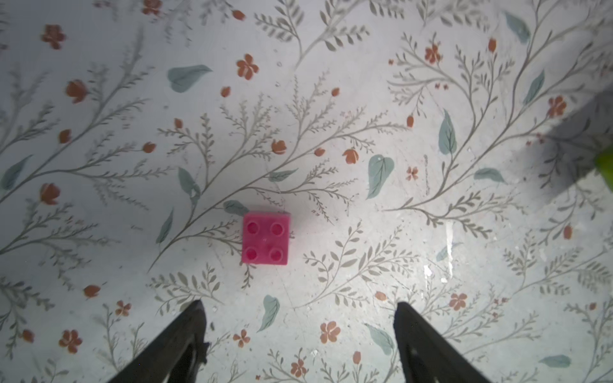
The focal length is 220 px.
open gripper how much for the loose pink brick located at (266, 238)? I need it in centimetres. A rough figure will do. 3 cm
Estimate the distance from the camera to the loose pink brick located at (266, 238). I need it in centimetres. A rough figure will do. 15 cm
